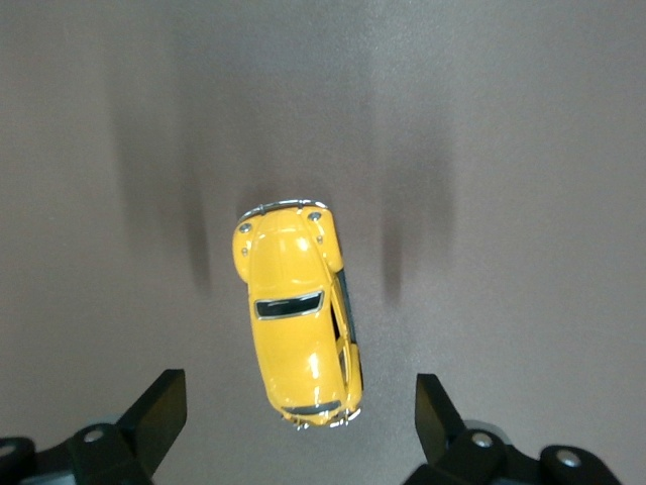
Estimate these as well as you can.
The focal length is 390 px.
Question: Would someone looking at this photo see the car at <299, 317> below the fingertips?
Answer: No.

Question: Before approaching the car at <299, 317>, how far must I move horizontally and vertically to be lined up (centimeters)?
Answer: Left 0.1 centimeters, up 3.3 centimeters.

